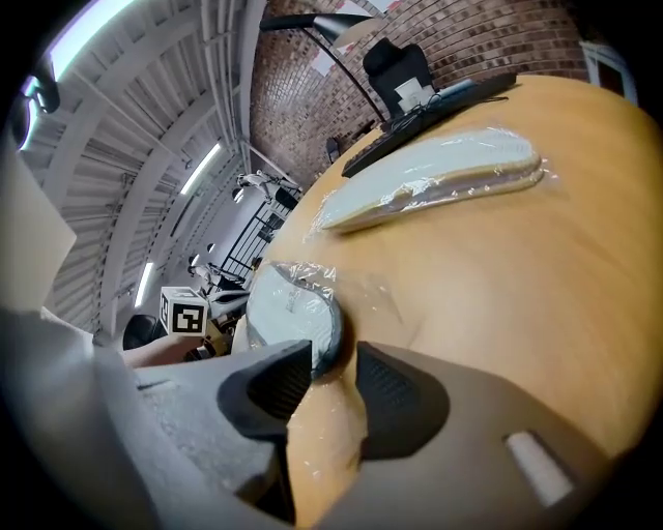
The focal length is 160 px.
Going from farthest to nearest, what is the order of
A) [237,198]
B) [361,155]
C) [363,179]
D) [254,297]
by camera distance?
1. [237,198]
2. [361,155]
3. [254,297]
4. [363,179]

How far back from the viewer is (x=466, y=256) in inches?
3.39

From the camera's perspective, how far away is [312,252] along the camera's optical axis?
0.885 feet

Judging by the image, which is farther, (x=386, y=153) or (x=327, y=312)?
(x=386, y=153)

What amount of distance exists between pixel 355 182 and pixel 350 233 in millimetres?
77

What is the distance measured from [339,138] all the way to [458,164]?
2521mm

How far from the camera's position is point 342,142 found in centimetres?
194.9

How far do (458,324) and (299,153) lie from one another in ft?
12.063

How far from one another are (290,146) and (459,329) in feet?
12.304

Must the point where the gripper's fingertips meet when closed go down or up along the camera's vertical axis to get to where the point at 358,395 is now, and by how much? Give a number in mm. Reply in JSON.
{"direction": "down", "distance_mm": 37}

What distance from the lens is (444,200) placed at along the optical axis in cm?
11.2

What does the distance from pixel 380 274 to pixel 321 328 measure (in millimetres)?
68

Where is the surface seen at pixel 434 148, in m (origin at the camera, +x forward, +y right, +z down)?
(0.123, 0.105, -0.121)

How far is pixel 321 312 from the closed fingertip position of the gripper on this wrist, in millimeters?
25

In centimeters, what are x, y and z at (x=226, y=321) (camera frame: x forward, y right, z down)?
(29.3, -23.2, 12.3)

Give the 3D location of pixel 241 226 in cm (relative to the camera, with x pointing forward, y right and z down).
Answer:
(414.8, -265.7, -114.1)

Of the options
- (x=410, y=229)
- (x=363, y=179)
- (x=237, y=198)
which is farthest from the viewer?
(x=237, y=198)

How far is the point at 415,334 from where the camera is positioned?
3.44 inches

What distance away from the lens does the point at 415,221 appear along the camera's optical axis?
0.135 meters

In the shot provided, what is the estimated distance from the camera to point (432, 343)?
7.7 cm

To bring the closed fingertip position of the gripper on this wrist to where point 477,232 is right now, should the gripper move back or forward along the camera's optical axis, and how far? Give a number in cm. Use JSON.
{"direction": "back", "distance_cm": 2.0}

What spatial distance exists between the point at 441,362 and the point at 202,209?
219.65 inches

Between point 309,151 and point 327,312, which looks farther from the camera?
point 309,151

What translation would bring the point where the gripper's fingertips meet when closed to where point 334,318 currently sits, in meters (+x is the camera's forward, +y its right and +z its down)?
(0.011, 0.008, -0.012)

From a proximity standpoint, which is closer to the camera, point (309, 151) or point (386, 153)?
point (386, 153)

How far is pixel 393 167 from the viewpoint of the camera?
0.158 metres

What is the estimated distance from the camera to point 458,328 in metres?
0.071
